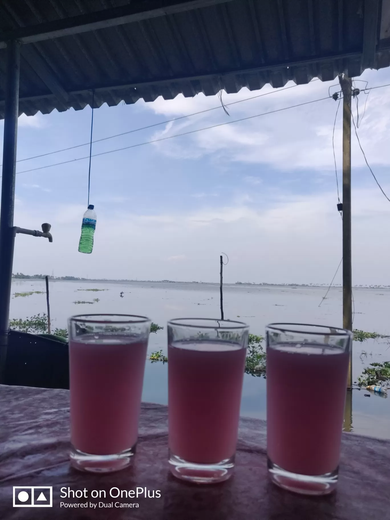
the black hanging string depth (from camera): 2.51 meters
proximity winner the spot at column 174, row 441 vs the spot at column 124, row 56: the spot at column 174, row 441
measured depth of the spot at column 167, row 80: 1.94 meters
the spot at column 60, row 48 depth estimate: 1.91 meters
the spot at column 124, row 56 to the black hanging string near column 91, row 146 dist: 0.69 meters
